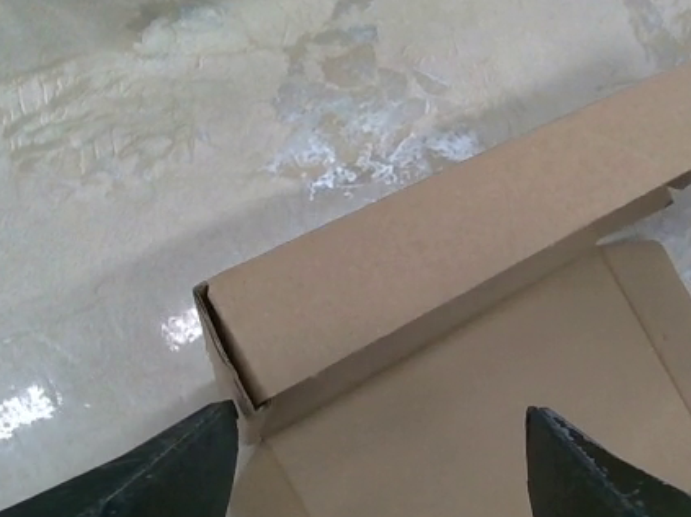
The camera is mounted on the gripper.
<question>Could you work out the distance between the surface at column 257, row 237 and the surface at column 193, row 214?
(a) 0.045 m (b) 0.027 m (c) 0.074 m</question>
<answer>b</answer>
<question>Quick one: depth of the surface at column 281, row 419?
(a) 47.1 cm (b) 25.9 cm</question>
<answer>b</answer>
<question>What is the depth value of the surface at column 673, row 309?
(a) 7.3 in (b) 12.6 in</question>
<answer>b</answer>
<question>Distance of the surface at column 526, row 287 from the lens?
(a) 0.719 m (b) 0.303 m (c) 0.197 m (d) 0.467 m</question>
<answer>b</answer>
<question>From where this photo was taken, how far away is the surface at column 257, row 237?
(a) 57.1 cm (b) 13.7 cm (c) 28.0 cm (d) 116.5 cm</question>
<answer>c</answer>
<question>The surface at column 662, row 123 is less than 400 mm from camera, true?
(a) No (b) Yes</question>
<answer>b</answer>
